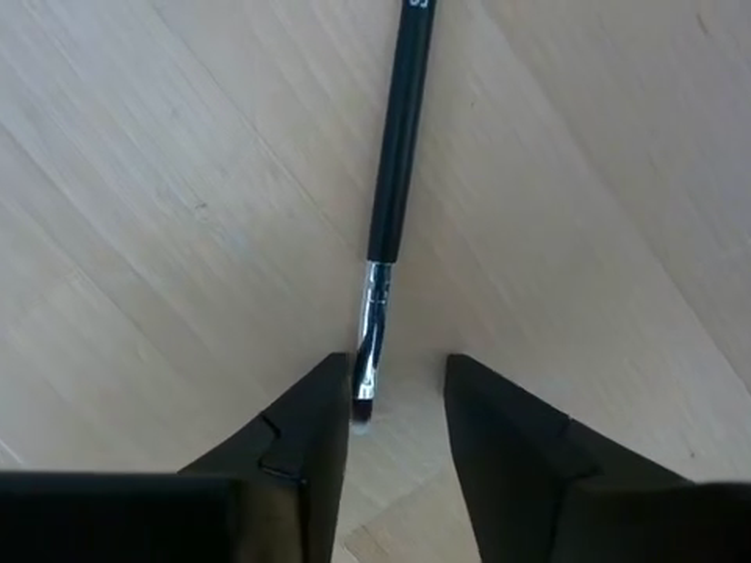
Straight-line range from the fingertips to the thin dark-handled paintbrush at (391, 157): 48 mm.
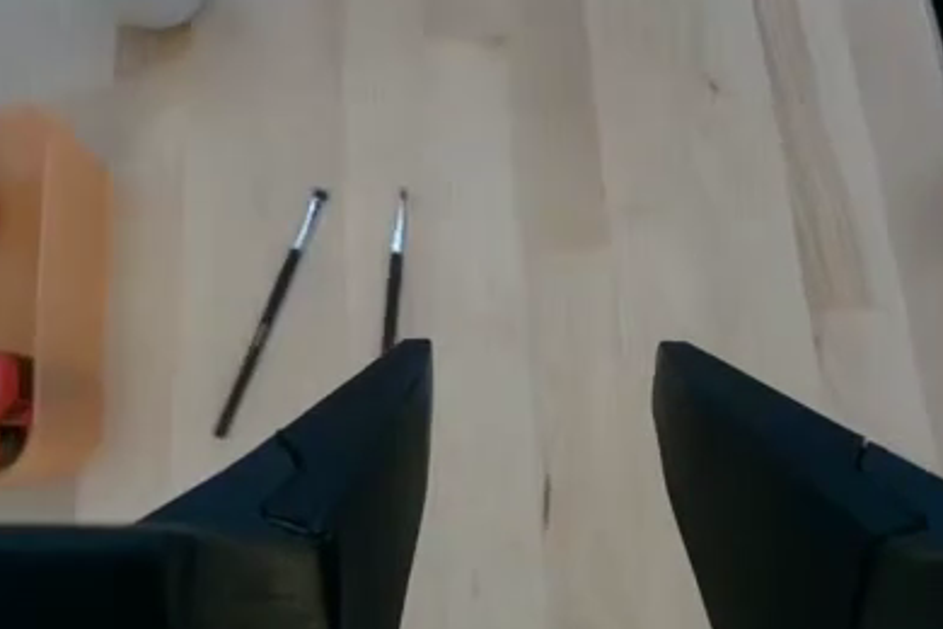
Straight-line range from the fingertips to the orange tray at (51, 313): 329 mm.
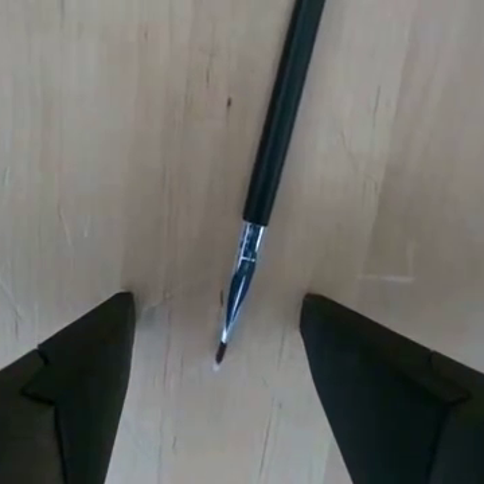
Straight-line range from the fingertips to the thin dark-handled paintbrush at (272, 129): 48 mm.
